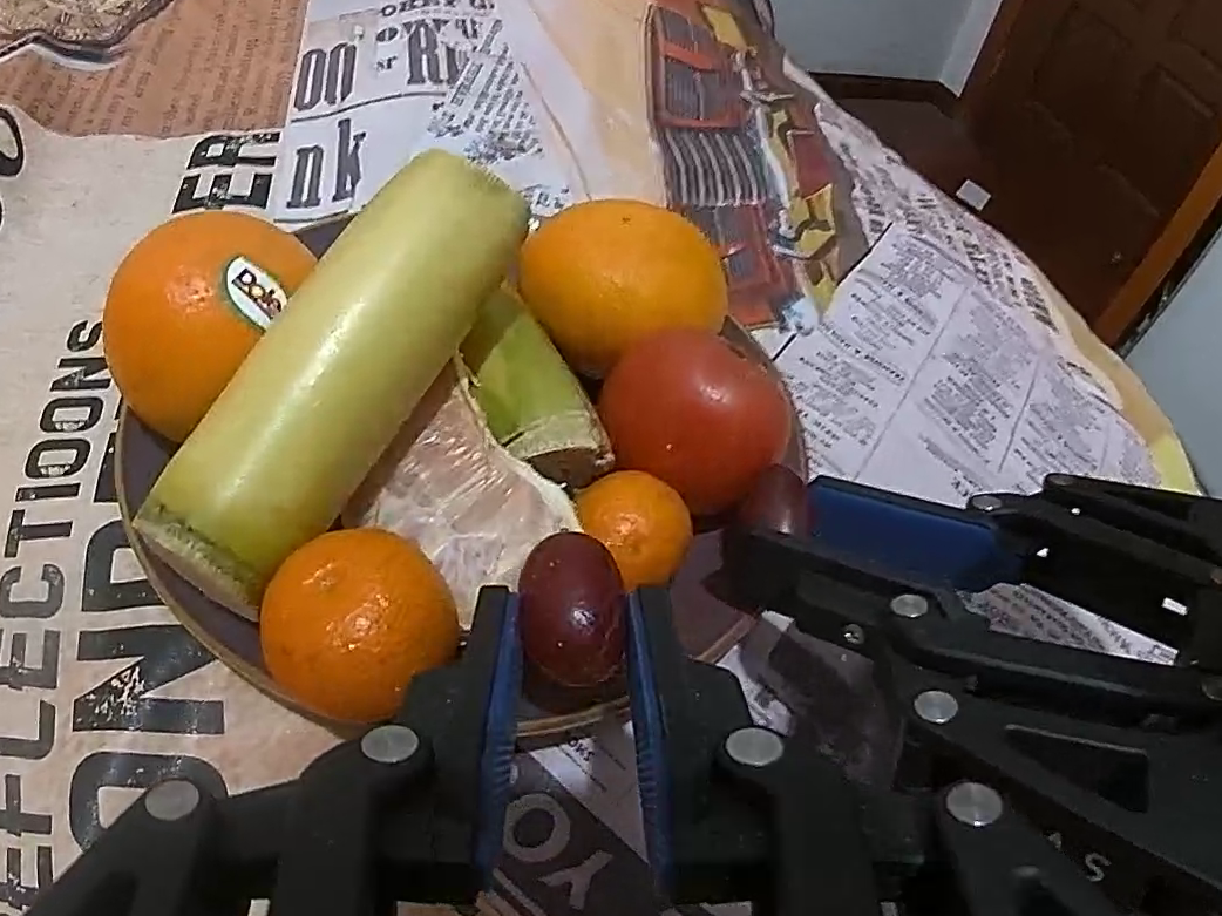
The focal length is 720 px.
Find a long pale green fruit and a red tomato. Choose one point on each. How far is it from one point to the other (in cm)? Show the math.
Long pale green fruit: at (367, 332), depth ≈ 14.2 cm
Red tomato: at (699, 416), depth ≈ 17.1 cm
Gap across the image ≈ 7.4 cm
Depth gap = 17.1 − 14.2 = 2.9 cm
Total distance = √(gap across the image² + depth gap²) = √(7.4² + 2.9²) = 7.9 cm
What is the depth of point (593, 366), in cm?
20.9
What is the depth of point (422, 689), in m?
0.09
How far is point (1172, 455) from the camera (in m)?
0.28
